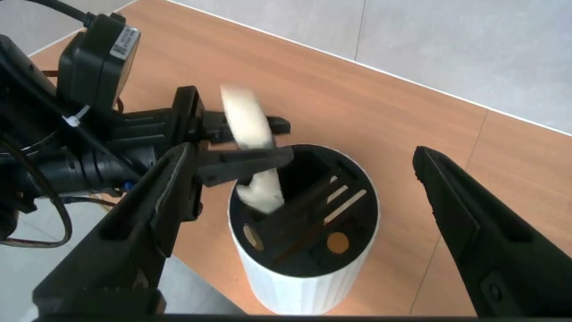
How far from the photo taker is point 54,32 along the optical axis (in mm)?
818

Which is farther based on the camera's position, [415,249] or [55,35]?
[55,35]

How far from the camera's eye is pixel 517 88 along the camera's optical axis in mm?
533

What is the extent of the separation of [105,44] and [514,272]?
25.2cm

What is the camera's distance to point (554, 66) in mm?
479

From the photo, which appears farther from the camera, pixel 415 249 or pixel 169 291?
pixel 169 291

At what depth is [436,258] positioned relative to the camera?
1.375 feet

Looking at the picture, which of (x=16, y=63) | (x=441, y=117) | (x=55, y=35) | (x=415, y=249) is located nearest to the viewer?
(x=16, y=63)

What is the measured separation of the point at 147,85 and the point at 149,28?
0.991ft

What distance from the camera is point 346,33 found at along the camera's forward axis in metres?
0.66

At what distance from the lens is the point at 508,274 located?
0.07 m

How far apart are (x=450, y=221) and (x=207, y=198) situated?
44.3 cm

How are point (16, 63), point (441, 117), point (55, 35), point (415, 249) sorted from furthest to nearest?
point (55, 35)
point (441, 117)
point (415, 249)
point (16, 63)

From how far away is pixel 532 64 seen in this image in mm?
494

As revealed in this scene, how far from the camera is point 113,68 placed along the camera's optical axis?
203 mm

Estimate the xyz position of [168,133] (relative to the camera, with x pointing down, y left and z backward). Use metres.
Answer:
(-0.022, 0.097, -0.244)

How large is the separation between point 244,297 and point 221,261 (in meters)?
0.06

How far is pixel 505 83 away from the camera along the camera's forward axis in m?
0.54

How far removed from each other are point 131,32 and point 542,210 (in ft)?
1.95

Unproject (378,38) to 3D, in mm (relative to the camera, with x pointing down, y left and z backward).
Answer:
(-257, -198, -621)

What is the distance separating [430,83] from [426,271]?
0.40 meters

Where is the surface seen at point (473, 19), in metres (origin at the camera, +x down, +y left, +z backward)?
(-0.239, -0.320, -0.496)

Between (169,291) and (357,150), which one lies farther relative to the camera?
(169,291)
